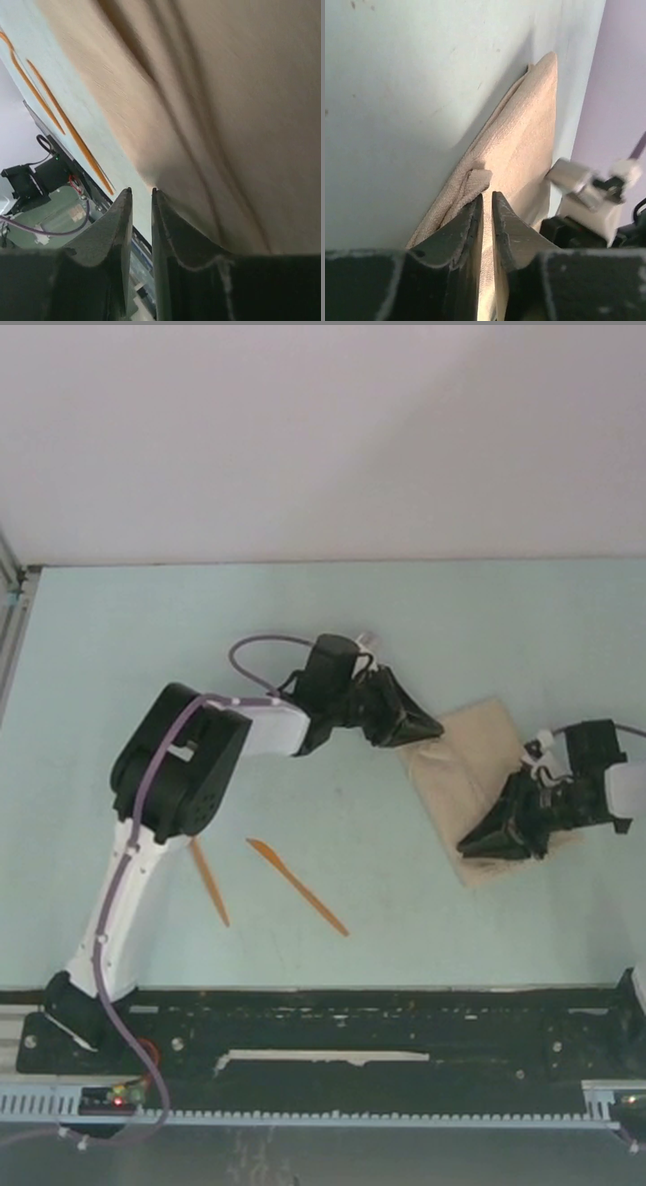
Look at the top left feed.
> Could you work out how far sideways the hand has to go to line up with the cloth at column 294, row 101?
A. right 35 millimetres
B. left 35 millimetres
A
